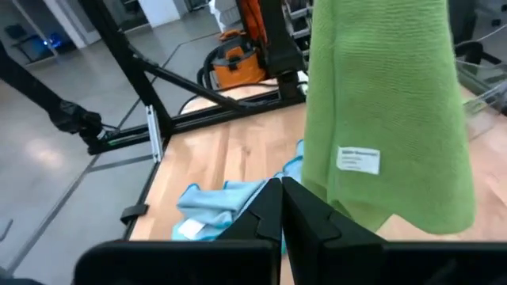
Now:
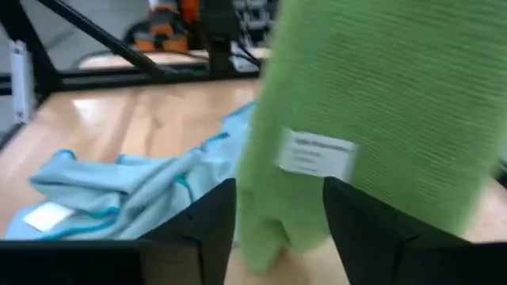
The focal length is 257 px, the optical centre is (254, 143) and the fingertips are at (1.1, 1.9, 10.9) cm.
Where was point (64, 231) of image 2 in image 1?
[201, 238]
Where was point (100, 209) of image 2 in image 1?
[220, 222]
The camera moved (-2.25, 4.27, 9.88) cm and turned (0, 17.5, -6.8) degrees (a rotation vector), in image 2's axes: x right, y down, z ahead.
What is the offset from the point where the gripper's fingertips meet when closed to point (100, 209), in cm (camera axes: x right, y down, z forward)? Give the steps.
In image 1: (220, 222)
Lens distortion: small, but the point shifts too little to triangulate reliably
Depth by eye ~ 28.4 cm
Right of the camera ~ -17.3 cm
Down from the camera ~ 7.3 cm
From the fingertips = (right, down, depth) - fingertips = (-17.3, 7.3, 28.4) - (1.1, 1.9, 10.9) = (-18.4, 5.4, 17.5) cm
Would closing now pinch that exact spot? no
